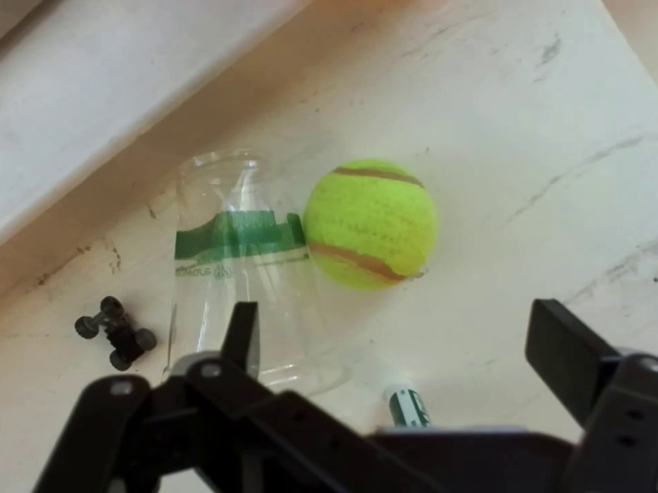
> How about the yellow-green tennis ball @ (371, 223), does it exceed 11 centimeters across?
no
